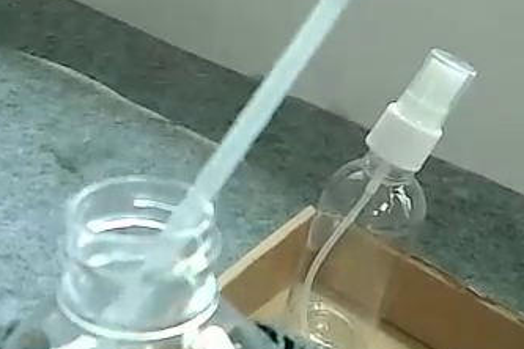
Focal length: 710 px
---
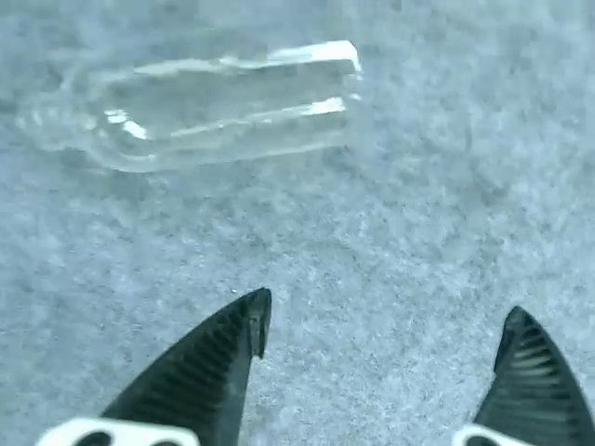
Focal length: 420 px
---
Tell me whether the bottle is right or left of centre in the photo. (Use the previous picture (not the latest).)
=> right
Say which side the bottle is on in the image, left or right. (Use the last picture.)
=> left
